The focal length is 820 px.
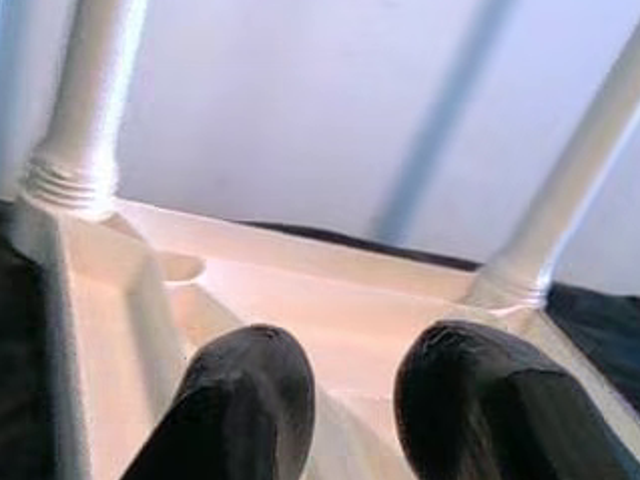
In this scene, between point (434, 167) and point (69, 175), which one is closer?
point (69, 175)

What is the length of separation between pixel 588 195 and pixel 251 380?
1.917 feet

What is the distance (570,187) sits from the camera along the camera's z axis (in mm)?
619

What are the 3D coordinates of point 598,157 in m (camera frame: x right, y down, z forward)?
(0.202, -0.059, 0.611)

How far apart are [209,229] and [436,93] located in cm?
31.6

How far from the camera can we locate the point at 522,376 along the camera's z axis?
77 mm

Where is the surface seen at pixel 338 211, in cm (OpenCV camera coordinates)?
(1.6, -2.5, 76.2)

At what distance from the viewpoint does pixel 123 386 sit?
379 millimetres

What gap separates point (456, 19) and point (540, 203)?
0.621 ft

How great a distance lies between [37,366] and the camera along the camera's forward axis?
1.296 ft

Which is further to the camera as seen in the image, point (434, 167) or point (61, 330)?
point (434, 167)

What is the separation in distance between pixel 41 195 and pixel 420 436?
16.74 inches

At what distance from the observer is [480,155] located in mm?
793

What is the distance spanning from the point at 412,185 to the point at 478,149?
7.3 centimetres

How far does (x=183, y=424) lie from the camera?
0.240 feet

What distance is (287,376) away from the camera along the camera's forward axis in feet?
0.284

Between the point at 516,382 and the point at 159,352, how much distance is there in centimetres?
34.4

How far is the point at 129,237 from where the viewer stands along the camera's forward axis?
1.556 feet

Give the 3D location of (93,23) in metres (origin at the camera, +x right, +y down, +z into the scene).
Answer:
(-0.122, -0.116, 0.447)

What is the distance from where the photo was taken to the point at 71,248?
1.519 ft
